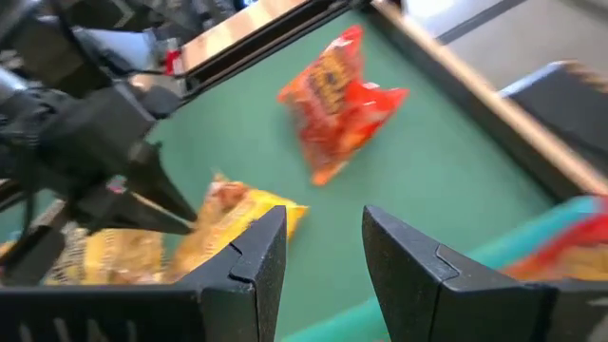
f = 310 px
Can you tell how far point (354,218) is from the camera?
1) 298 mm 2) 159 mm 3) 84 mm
1)
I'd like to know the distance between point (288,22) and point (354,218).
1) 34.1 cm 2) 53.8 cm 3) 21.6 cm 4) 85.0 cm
1)
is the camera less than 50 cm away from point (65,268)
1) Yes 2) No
1)
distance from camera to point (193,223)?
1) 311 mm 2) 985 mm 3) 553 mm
1)
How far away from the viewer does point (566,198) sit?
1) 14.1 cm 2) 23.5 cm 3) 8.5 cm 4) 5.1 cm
2)
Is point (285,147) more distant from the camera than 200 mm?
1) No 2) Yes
2)
